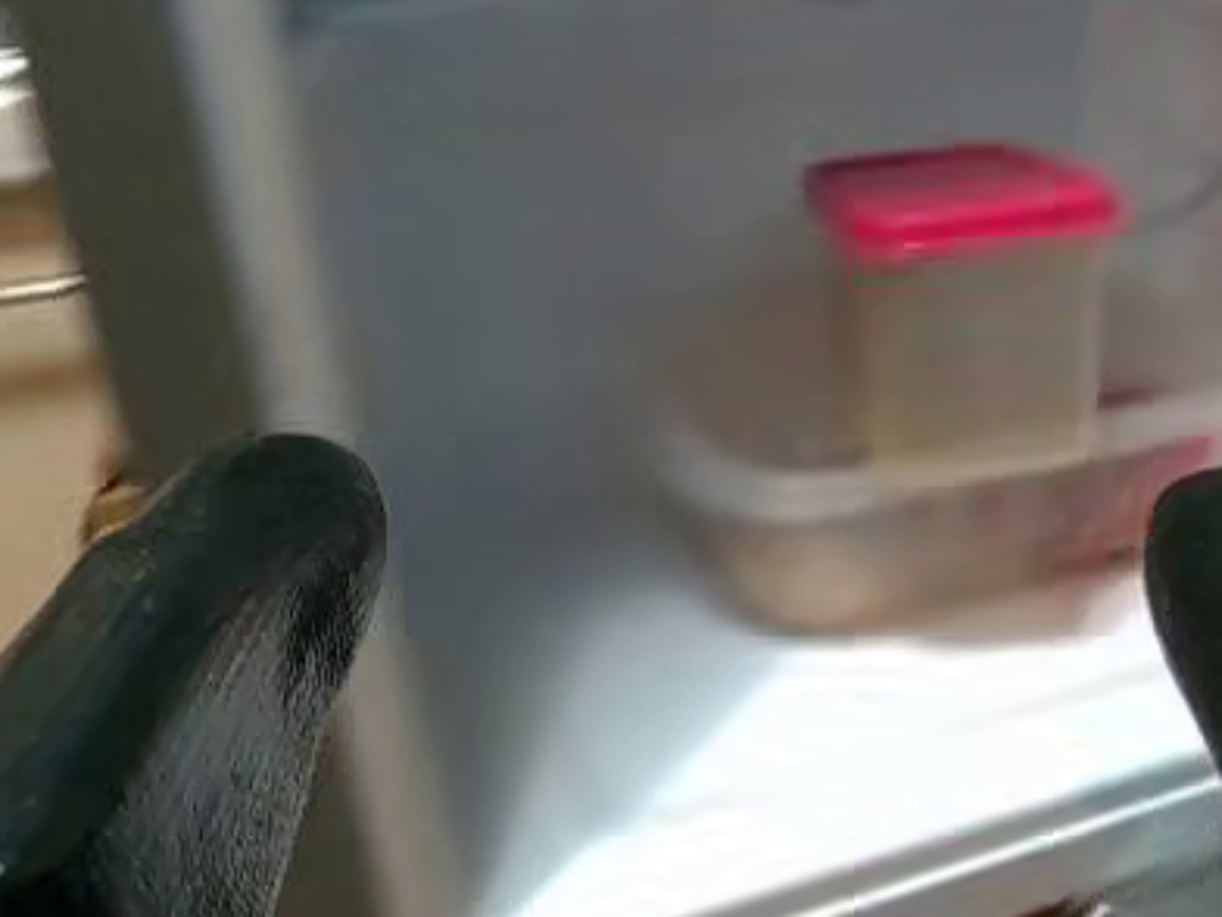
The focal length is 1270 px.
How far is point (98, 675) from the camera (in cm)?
6.4
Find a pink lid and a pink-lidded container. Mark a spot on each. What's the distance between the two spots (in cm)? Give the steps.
Pink lid: pixel (893, 207), depth ≈ 30.5 cm
Pink-lidded container: pixel (971, 247), depth ≈ 29.6 cm
Offset in the image plane ≈ 2.0 cm
Depth offset = 30.5 − 29.6 = 0.9 cm
Total distance = √(offset in the image plane² + depth offset²) = √(2.0² + 0.9²) = 2.2 cm
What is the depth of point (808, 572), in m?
0.345
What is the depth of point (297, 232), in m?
0.199
